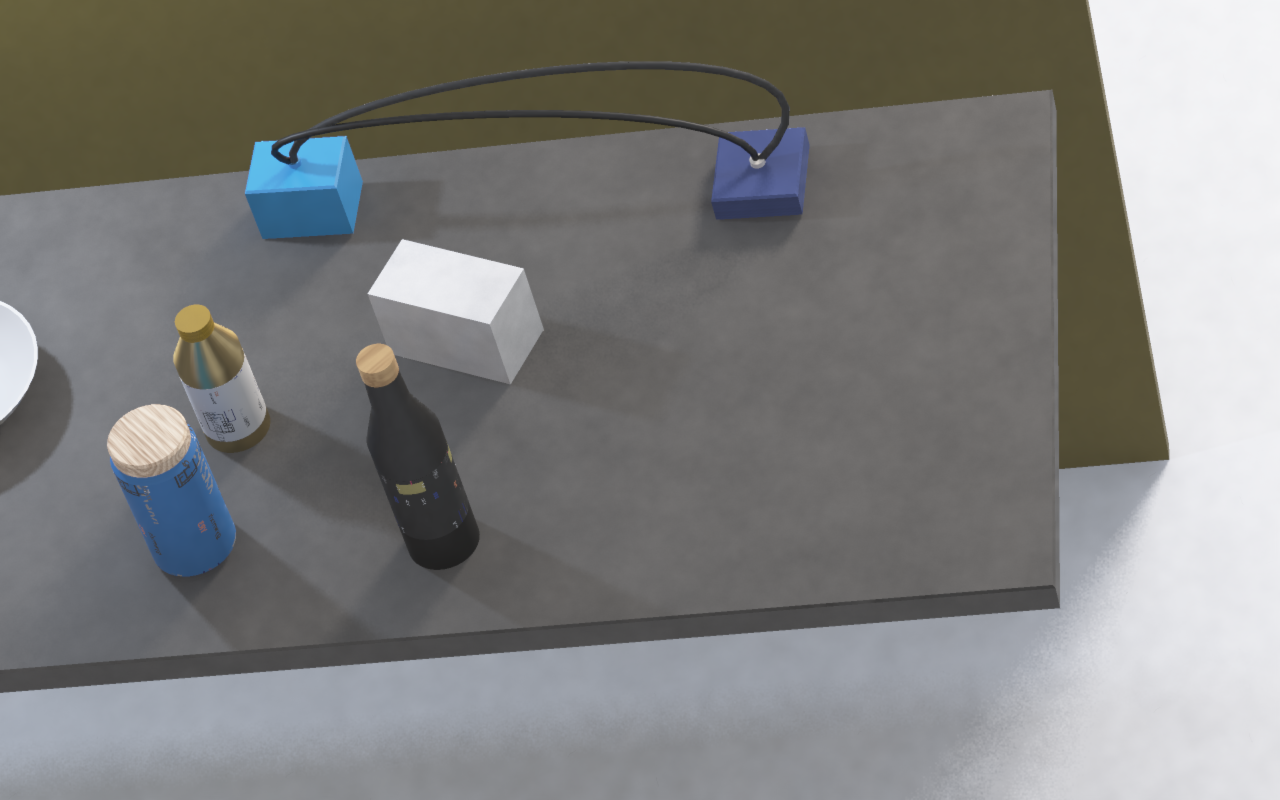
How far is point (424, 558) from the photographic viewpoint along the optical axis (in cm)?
373.0

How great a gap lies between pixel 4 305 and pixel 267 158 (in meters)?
0.26

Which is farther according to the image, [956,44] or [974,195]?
[956,44]

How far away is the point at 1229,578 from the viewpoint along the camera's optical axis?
4631 millimetres

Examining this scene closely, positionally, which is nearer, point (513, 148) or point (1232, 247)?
point (513, 148)

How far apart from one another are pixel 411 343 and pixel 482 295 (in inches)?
3.63

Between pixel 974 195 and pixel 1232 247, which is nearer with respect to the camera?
pixel 974 195

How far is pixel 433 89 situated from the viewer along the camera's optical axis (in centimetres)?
388.5

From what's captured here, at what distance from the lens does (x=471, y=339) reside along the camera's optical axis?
382.3 cm

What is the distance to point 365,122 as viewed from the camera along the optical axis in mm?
3910

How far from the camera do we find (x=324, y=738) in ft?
15.52

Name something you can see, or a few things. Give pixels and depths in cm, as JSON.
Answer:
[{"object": "bottle", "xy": [219, 382], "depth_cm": 379.7}]

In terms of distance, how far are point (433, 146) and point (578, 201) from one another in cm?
49.4

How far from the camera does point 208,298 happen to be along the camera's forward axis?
3.98 metres

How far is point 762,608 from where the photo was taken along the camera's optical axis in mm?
3647

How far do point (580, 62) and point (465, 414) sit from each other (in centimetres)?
60.1

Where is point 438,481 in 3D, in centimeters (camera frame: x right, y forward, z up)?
(-15.9, 366.4, -6.4)

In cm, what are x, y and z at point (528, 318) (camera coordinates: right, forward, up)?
(-9.3, 385.2, 6.8)
